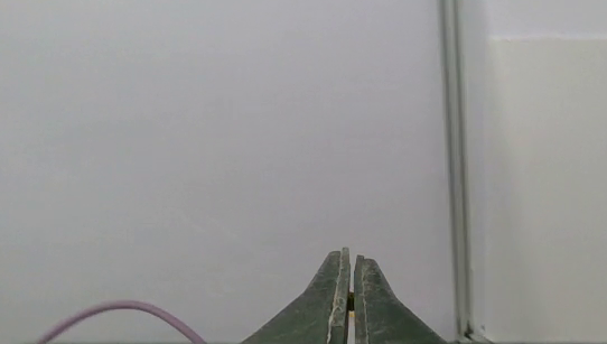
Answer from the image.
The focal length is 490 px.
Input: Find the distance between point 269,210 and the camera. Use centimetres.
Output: 78.1 centimetres.
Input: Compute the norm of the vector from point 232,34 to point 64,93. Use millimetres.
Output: 228 millimetres.
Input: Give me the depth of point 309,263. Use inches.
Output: 32.7 inches.
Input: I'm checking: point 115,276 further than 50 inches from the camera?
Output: No.
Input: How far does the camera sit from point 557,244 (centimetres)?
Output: 72.9 centimetres.
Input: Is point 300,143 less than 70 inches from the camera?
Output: Yes.
